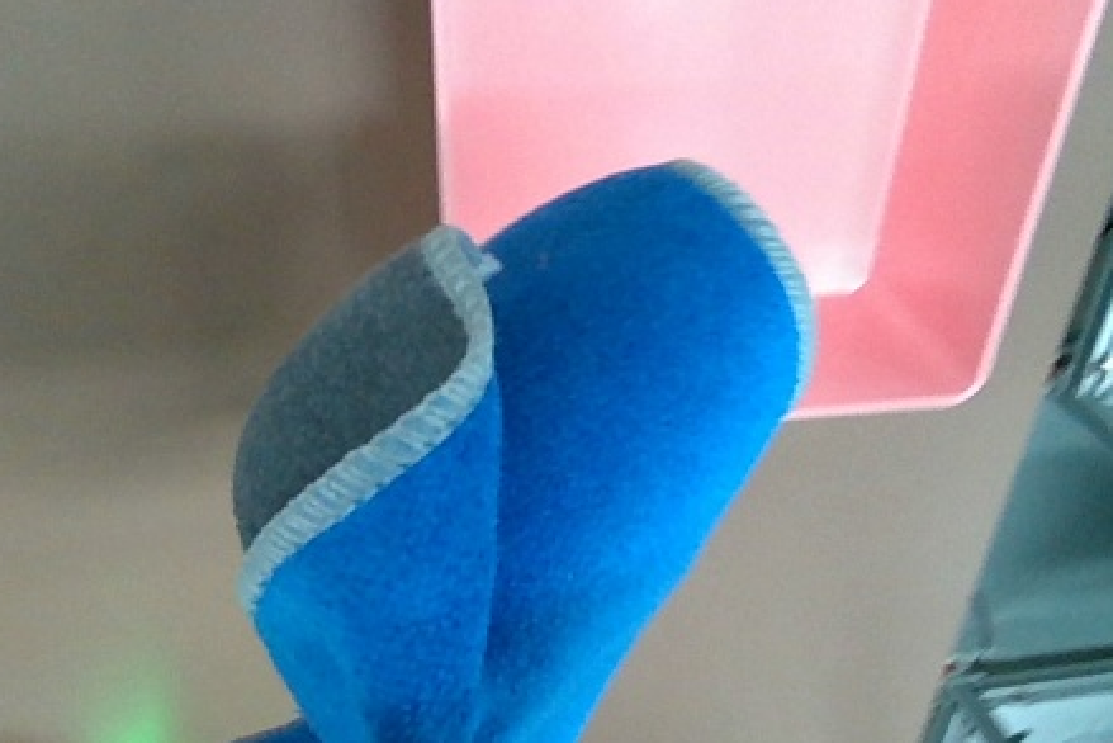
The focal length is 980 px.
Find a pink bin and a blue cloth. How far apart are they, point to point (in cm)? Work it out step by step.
Pink bin: pixel (860, 39), depth ≈ 44.1 cm
Blue cloth: pixel (450, 604), depth ≈ 13.7 cm
Gap across the image ≈ 27.7 cm
Depth gap = 44.1 − 13.7 = 30.4 cm
Total distance = √(gap across the image² + depth gap²) = √(27.7² + 30.4²) = 41.1 cm
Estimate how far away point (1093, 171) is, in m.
0.496
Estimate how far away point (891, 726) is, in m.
0.744
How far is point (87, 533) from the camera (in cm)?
54.2
